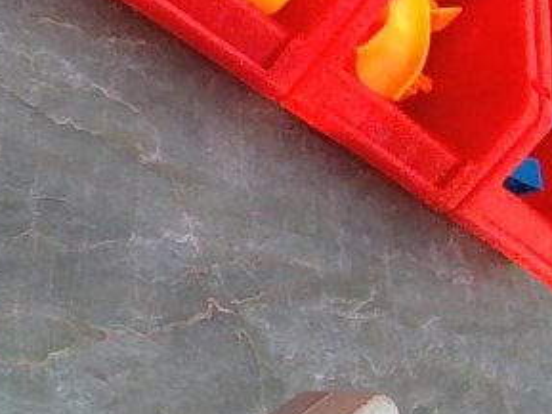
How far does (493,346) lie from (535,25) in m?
0.181

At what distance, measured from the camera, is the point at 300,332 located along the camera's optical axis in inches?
13.68

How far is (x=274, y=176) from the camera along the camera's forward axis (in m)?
0.362

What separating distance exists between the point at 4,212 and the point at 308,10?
0.158 metres

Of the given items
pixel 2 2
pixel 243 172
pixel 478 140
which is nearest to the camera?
pixel 2 2

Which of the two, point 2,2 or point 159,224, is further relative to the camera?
point 159,224

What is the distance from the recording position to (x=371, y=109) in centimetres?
35.4

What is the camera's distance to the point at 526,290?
49.5cm

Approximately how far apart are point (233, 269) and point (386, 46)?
0.133 metres

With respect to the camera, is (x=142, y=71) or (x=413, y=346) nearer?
(x=142, y=71)

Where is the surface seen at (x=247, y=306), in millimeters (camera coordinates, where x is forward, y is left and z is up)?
(329, 13, -43)

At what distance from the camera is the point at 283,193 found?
0.364m

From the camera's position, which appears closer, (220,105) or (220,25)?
(220,25)

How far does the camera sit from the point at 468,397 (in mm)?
424

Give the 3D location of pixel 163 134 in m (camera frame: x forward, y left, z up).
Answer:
(0.320, 0.049, 0.031)

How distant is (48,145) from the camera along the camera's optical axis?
0.915ft

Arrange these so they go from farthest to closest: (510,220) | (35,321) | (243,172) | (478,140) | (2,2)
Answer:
1. (510,220)
2. (478,140)
3. (243,172)
4. (2,2)
5. (35,321)

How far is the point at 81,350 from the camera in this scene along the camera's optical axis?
26.7 centimetres

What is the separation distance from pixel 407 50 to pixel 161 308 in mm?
180

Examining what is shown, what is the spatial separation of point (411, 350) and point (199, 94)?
173 mm

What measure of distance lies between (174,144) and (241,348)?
0.092m

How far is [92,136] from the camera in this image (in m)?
0.294

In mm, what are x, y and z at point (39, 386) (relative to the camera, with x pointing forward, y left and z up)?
(252, 82, -62)
